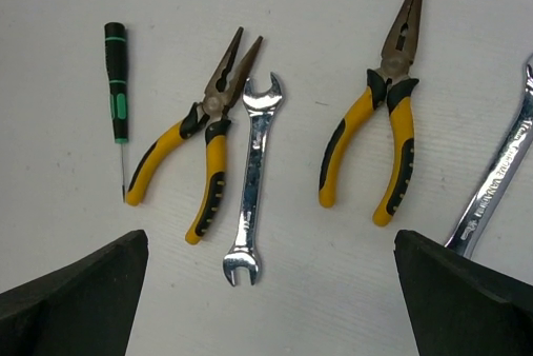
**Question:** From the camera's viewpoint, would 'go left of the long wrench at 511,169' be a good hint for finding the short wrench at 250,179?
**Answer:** Yes.

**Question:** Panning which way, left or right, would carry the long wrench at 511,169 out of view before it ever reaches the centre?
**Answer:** Left.

